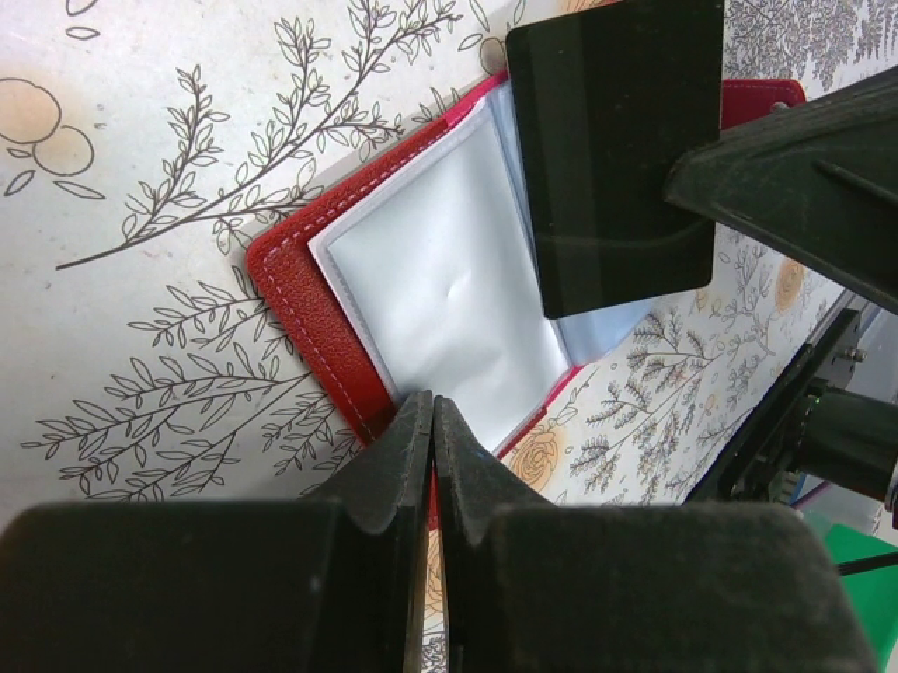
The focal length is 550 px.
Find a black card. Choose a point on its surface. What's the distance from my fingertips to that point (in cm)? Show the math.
Where the fingertips would meet: at (431, 408), depth ≈ 14.9 cm
Black card: at (615, 83), depth ≈ 14.1 cm
Ahead = object depth - fingertip depth = 14.1 - 14.9 = -0.8 cm
Right of the fingertips ≈ 4.8 cm
Down from the fingertips ≈ -8.5 cm
Total distance = sqrt(ahead^2 + right^2 + down^2) = sqrt((-0.8)^2 + 4.8^2 + (-8.5)^2) = 9.8 cm
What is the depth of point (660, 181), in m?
0.154
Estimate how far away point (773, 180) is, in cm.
14.5
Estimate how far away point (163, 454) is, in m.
0.114
